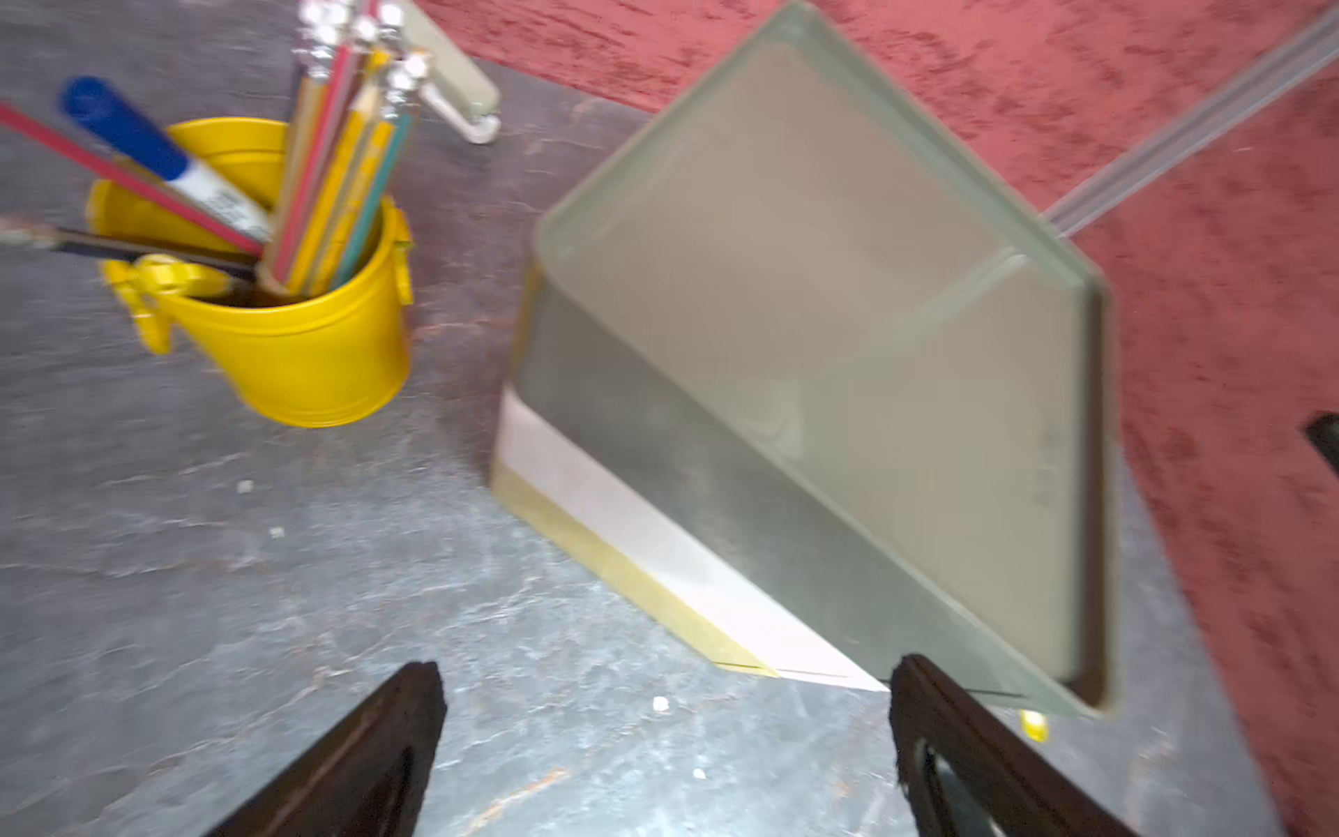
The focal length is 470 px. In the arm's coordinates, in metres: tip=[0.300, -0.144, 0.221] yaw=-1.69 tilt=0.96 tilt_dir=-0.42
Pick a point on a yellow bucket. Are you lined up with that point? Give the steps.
Yellow bucket: at (314, 361)
Spot straight below the gripper: (522, 659)
Gap right in the image ~ -0.118 m
Gap up in the image ~ 0.119 m
Image right, in the arm's axes = (cos(yaw), sin(yaw)) = (cos(-1.69), sin(-1.69)) = (-0.119, -0.993)
Image up, in the arm's axes = (-sin(yaw), cos(yaw)) = (0.993, -0.119)
Move = gap right * image right + gap up * image up = -0.118 * (-0.119, -0.993) + 0.119 * (0.993, -0.119) = (0.132, 0.103) m
Goal = tip + move = (0.300, -0.144) + (0.132, 0.103) = (0.432, -0.041) m
Length of the move = sqrt(0.132**2 + 0.103**2) = 0.167 m
Lined up (within 0.02 m)? 0.167 >= 0.02, so no
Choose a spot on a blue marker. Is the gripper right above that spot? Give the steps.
Blue marker: at (220, 199)
Spot straight below the gripper: (522, 659)
Gap right in the image ~ -0.160 m
Gap up in the image ~ 0.170 m
Image right, in the arm's axes = (cos(yaw), sin(yaw)) = (cos(-1.69), sin(-1.69)) = (-0.119, -0.993)
Image up, in the arm's axes = (-sin(yaw), cos(yaw)) = (0.993, -0.119)
Move = gap right * image right + gap up * image up = -0.160 * (-0.119, -0.993) + 0.170 * (0.993, -0.119) = (0.188, 0.139) m
Goal = tip + move = (0.300, -0.144) + (0.188, 0.139) = (0.488, -0.005) m
Length of the move = sqrt(0.188**2 + 0.139**2) = 0.234 m
Lined up (within 0.02 m)? 0.234 >= 0.02, so no
